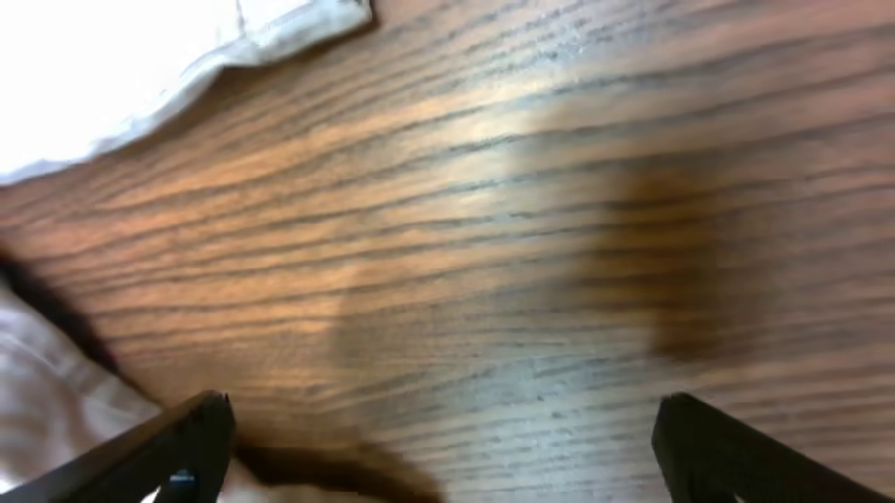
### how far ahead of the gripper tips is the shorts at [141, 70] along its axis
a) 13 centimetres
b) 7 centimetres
b) 7 centimetres

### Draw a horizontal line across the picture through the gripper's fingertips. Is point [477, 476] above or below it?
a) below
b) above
a) below

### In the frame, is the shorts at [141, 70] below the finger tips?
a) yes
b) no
b) no

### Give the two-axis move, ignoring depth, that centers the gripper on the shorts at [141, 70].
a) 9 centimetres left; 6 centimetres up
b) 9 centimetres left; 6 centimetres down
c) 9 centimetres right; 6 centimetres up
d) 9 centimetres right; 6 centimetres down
a) 9 centimetres left; 6 centimetres up

